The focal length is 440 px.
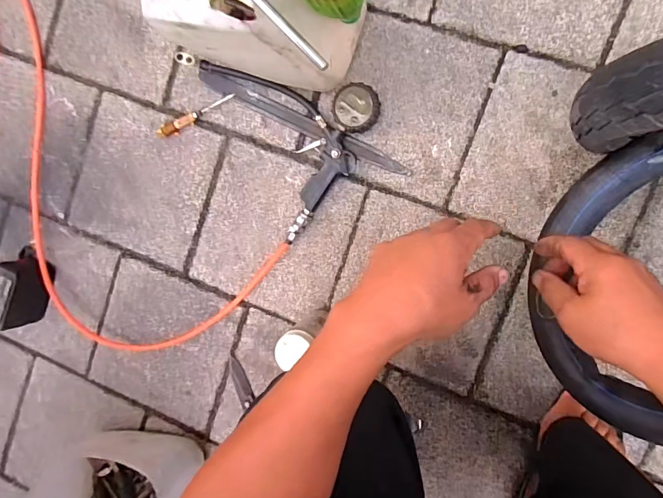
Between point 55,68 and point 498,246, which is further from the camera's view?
point 55,68

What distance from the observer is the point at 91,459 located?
0.813 m

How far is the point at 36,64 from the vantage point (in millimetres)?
798

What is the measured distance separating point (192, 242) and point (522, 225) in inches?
20.63

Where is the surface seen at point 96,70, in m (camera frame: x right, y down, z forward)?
(-0.393, -0.305, 0.769)

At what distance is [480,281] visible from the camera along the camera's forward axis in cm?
38.0

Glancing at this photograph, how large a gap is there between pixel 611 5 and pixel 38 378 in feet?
3.609

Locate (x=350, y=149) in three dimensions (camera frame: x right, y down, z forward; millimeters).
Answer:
(31, -151, 648)

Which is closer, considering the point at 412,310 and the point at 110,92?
the point at 412,310

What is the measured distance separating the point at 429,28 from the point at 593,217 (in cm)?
36.0

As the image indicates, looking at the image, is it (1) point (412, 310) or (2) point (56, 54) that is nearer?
(1) point (412, 310)

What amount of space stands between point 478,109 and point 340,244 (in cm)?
28.9

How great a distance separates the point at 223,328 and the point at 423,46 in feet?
1.783

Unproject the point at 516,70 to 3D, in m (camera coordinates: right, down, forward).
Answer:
(0.264, -0.254, 0.579)

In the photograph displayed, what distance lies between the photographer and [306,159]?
68.0 centimetres

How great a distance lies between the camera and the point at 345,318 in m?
0.344

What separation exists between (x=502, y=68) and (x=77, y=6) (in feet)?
2.337

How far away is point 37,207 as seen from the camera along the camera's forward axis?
804mm

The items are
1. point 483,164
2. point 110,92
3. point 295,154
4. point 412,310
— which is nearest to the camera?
point 412,310

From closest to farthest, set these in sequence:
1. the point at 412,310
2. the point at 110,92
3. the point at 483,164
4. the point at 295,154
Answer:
1. the point at 412,310
2. the point at 483,164
3. the point at 295,154
4. the point at 110,92

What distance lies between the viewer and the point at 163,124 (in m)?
0.735

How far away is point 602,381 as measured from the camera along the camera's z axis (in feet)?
1.379

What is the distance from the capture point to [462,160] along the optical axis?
618 millimetres
